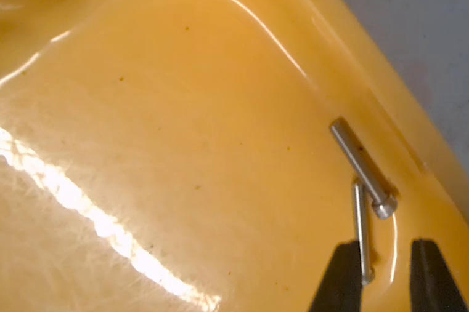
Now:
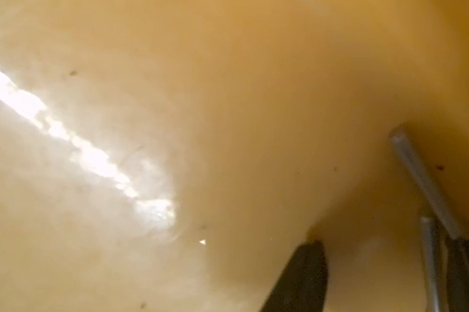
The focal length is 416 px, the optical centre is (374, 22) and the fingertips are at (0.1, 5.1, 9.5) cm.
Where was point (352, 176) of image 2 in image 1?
[300, 153]
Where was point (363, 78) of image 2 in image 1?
[308, 86]
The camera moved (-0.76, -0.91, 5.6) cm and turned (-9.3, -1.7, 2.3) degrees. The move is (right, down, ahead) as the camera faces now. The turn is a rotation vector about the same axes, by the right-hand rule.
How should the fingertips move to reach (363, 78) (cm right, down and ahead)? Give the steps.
Same point in image 1: (308, 86)
Lens distortion: small, but non-square pixels can throw off triangulation
Depth by eye ≈ 8.9 cm
Right of the camera = (x − centre x) × depth / focal length = (363 − 374) × 8.9 / 416 = -0.2 cm
Down from the camera = (y − centre y) × depth / focal length = (78 − 22) × 8.9 / 416 = 1.2 cm
Offset = (right, down, depth) − fingertips = (-0.2, 1.2, 8.9) − (0.1, 5.1, 9.5) = (-0.3, -3.9, -0.6) cm
Would closing now pinch that exact spot? no
